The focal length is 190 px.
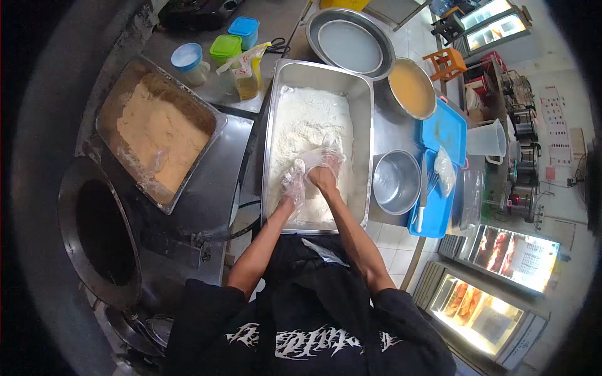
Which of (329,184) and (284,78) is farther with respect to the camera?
(284,78)

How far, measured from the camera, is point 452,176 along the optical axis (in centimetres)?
71.8

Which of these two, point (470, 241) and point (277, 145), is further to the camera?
point (470, 241)

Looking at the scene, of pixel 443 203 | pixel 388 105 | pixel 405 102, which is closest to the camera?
pixel 405 102

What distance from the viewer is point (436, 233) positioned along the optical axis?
837mm

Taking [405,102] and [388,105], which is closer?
[405,102]

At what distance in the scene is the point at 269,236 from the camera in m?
0.450

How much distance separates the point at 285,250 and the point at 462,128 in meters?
1.160

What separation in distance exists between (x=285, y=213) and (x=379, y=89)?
0.685m

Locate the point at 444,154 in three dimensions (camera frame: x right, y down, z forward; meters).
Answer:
(0.670, -0.157, 0.755)

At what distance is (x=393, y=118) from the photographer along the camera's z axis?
76.8cm

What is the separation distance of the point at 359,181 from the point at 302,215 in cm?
22.8

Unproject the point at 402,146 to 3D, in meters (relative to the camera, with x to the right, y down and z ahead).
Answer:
(0.412, -0.175, 0.746)

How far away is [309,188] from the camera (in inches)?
24.50

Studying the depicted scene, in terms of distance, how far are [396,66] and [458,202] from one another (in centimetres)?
84.9

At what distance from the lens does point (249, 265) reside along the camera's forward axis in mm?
402

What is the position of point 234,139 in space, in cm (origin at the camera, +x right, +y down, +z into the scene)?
(-23.8, -15.8, 59.4)

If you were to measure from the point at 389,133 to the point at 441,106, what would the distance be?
0.422 metres

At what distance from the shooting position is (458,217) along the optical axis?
908 millimetres

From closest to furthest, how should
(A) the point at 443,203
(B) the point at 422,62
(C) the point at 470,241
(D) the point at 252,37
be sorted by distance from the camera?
(D) the point at 252,37
(A) the point at 443,203
(C) the point at 470,241
(B) the point at 422,62

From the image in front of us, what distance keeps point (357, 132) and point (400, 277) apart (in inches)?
71.98

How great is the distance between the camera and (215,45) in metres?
0.453

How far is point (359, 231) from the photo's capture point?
1.468 ft
